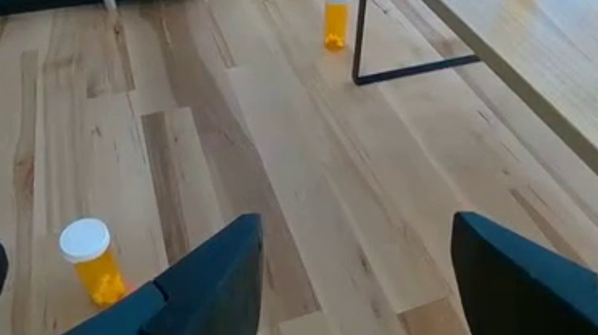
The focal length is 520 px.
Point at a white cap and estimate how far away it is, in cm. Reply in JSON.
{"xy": [86, 234], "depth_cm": 29.7}
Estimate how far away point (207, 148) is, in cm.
43.8
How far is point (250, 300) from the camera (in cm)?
9.1
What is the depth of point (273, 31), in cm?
57.3
